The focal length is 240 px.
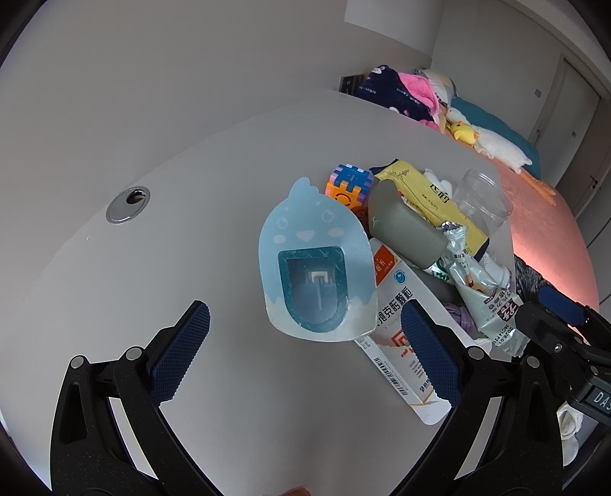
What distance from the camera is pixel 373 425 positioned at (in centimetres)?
12.3

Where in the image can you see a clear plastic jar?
[483, 198]

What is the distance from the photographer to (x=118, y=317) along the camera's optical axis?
14.4cm

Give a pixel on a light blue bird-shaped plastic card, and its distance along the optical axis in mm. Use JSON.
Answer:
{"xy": [315, 263], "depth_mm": 141}

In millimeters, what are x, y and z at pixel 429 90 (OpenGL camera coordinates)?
(382, 474, -544)

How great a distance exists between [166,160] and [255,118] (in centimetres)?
18.2

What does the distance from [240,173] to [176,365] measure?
0.24 meters

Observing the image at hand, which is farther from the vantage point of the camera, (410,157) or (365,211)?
(410,157)

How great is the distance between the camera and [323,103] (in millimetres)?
468

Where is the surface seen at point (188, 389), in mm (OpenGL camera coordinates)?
(-82, -102, -124)

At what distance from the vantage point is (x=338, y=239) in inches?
5.33

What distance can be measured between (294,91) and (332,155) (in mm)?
245

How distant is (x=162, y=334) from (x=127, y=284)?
0.448ft

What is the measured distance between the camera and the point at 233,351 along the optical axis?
148 mm

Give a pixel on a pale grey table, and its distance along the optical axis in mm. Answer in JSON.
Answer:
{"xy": [160, 290], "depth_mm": 167}

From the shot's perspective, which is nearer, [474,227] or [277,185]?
[474,227]

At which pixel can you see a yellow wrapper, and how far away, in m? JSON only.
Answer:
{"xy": [432, 195], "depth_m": 0.206}

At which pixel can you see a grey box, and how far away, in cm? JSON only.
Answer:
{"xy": [401, 233], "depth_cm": 15.1}

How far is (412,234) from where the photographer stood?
5.90 inches

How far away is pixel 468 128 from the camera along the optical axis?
1168 millimetres

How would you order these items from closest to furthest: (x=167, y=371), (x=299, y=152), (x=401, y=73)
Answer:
(x=167, y=371) < (x=299, y=152) < (x=401, y=73)

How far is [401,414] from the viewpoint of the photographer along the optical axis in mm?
128
